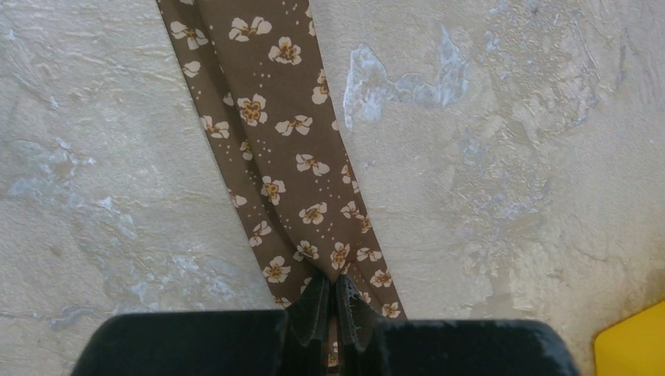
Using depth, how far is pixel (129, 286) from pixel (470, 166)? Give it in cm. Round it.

16 cm.

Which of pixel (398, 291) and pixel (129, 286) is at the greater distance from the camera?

Pixel (398, 291).

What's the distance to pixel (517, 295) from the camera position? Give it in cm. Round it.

19 cm.

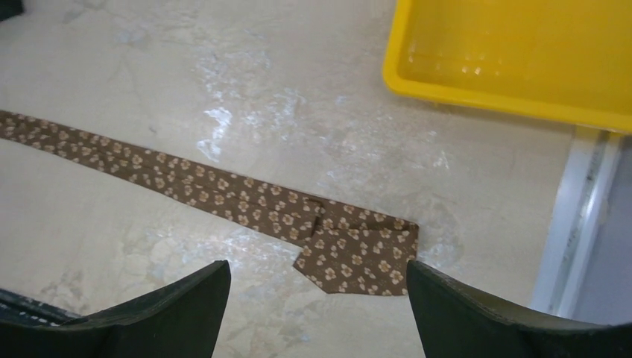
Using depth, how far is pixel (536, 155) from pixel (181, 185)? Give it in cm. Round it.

37 cm.

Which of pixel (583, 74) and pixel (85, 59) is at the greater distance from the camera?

Pixel (85, 59).

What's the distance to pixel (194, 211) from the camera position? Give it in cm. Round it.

37 cm.

